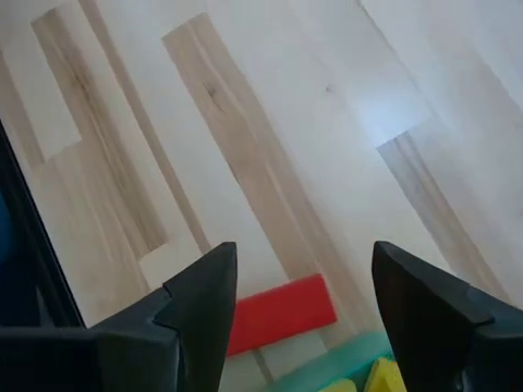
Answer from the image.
Query: camera fixed. does the yellow block at 385,368 move left or right to get centred horizontally?
[A] left
[B] right
Result: A
Query: Which way across the photo must the red block at 288,310 be dragged so that it reaches the yellow block at 385,368? Choose right or left.
[A] right
[B] left
Result: A
Query: Should the gripper go up or down in the frame to approach the yellow block at 385,368?
[A] up
[B] down
Result: B
Query: Can you tell me whether moving the gripper 7.5 centimetres forward would bring its fingertips beyond the yellow block at 385,368?
[A] Yes
[B] No
Result: A
